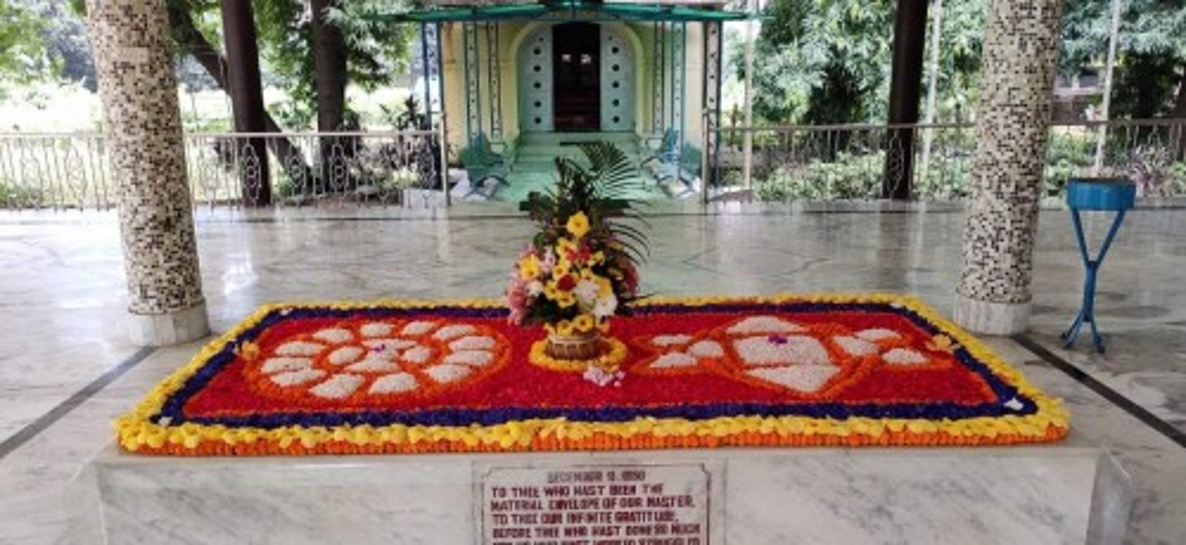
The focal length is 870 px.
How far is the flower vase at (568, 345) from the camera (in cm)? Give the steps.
Edges: (544, 346), (600, 345)
Physical span ≈ 21.3 cm
Span in pixels = √((600 − 544)² + (346 − 345)²) = 56 px
Distance = focal length × physical span / span in pixels = 870 × 21.3 / 56 = 330.9 cm
